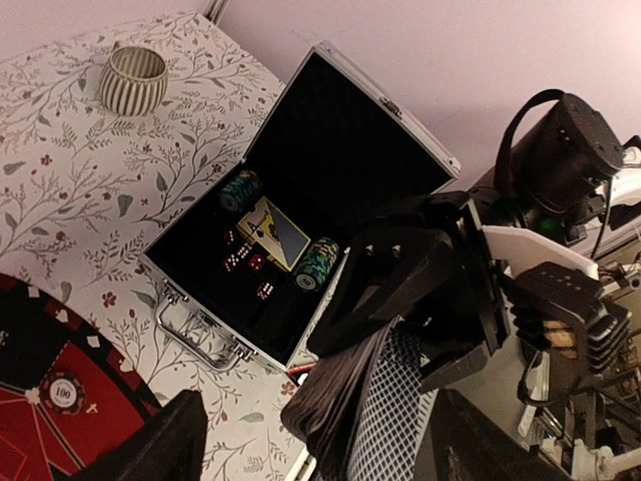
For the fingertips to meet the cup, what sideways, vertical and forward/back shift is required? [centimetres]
Move the gripper 24.4 cm left, 9.9 cm up and 35.8 cm forward.
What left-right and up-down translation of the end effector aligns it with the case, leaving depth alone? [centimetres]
You'd go 2.1 cm right and 0.6 cm up.
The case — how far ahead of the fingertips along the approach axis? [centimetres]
I'd say 33.8 cm.
